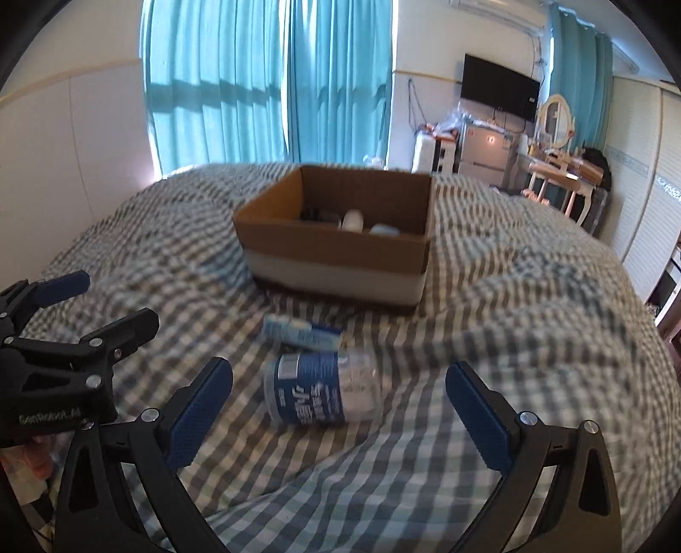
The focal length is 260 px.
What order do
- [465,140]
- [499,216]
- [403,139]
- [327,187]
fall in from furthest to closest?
[403,139], [465,140], [499,216], [327,187]

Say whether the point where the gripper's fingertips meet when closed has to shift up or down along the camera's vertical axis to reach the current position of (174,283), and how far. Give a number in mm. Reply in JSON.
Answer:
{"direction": "up", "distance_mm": 40}

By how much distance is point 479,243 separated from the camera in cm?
39.1

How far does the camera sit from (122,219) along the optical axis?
502mm

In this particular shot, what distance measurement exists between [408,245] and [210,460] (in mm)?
249

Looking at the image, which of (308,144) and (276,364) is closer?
(276,364)

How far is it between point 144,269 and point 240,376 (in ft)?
0.566

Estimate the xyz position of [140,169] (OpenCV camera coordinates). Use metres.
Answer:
(-0.732, -0.425, 0.682)

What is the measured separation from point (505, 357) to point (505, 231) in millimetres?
383

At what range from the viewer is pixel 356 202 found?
41.6 cm

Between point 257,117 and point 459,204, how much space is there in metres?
1.646

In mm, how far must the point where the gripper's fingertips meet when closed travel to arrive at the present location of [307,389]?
73

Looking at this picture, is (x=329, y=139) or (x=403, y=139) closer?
(x=403, y=139)

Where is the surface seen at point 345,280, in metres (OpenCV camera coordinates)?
(0.006, -0.006, 0.285)

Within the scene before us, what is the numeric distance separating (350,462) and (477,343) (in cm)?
14.6

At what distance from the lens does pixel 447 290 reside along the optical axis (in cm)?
31.6

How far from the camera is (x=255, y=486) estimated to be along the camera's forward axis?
150mm

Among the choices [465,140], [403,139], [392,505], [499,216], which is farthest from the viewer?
[403,139]

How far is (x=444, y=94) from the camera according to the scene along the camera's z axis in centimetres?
162.1

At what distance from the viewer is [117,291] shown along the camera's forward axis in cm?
20.4

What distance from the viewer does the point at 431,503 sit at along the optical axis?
9.2 centimetres

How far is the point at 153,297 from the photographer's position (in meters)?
0.221

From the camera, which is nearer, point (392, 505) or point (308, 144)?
point (392, 505)

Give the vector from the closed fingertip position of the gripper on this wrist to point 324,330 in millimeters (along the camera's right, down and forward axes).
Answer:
(-15, 4, 106)

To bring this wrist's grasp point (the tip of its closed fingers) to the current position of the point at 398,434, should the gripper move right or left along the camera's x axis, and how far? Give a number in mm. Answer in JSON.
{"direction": "right", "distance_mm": 41}

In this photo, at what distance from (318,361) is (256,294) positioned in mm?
168

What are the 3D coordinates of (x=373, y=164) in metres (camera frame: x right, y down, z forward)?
(0.226, -0.839, 1.674)
